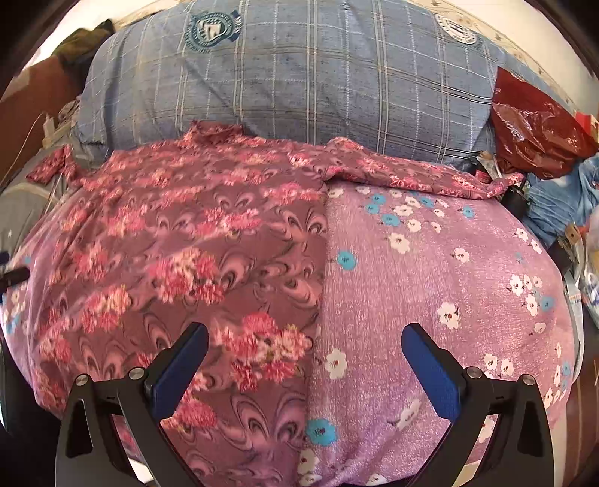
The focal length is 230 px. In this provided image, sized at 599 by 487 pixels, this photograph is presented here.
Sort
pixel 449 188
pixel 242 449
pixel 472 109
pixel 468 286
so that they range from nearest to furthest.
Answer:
pixel 242 449
pixel 468 286
pixel 449 188
pixel 472 109

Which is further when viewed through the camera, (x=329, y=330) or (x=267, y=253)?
(x=267, y=253)

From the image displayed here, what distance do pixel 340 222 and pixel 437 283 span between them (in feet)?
0.36

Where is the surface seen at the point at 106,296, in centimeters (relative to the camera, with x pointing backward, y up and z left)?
(-15.4, -3.8, 18.0)

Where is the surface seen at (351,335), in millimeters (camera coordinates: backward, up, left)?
(-153, -56, -34)

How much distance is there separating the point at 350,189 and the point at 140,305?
0.831 ft

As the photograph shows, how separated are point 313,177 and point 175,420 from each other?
274mm

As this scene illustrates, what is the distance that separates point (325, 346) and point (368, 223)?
5.25 inches

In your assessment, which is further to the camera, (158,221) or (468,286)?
(158,221)

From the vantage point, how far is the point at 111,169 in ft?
1.07

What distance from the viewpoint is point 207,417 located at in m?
0.11

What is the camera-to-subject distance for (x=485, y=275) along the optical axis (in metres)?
0.18

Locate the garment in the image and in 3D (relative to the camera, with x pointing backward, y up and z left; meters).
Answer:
(179,255), at (-0.190, 0.000, 0.111)

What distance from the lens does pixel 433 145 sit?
0.40m

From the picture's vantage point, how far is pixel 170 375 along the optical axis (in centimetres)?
6.6

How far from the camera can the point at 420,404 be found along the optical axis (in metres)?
0.12

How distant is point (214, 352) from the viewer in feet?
0.44

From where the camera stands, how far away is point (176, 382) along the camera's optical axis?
2.72 inches

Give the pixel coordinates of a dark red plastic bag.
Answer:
(535, 131)
